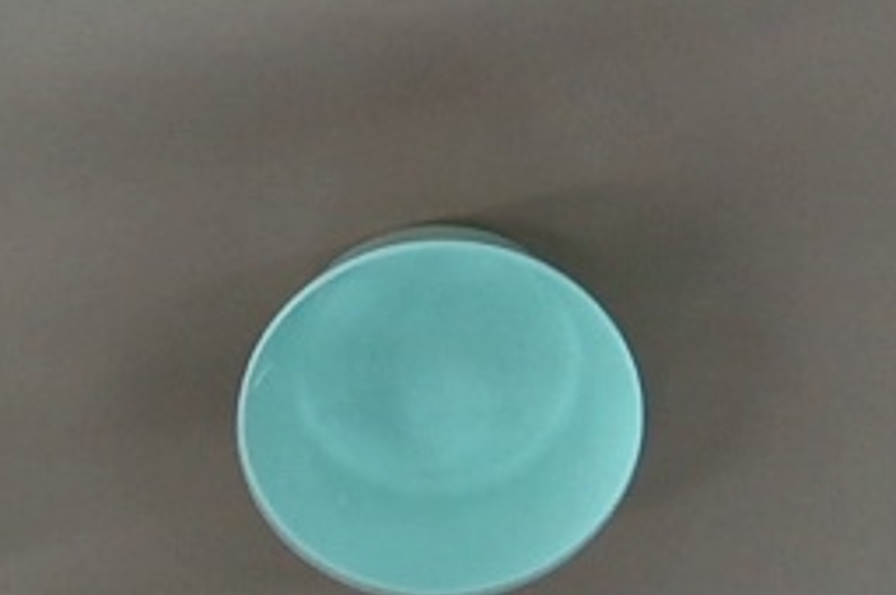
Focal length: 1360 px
- What's the distance from my viewpoint to the bowl at (446, 400)? No need to be exact. Tell me briefly.
- About 0.45m.
- How wide should I open the fingers to get around the bowl at (446, 400)? No need to be exact. Tell me briefly.
- Maybe 0.12m.
